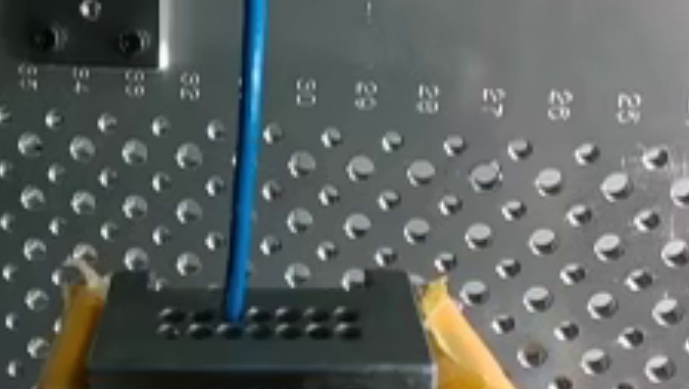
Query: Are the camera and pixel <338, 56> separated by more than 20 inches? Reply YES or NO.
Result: NO
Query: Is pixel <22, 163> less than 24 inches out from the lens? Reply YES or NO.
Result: YES
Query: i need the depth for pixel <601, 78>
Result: 11.6 inches
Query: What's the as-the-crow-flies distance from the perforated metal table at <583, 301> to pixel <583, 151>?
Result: 1.9 inches
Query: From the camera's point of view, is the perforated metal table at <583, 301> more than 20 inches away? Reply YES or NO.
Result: NO
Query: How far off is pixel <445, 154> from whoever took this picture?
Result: 12.0 inches
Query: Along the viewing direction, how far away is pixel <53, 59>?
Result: 12.1 inches
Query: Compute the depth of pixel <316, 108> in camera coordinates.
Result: 12.1 inches
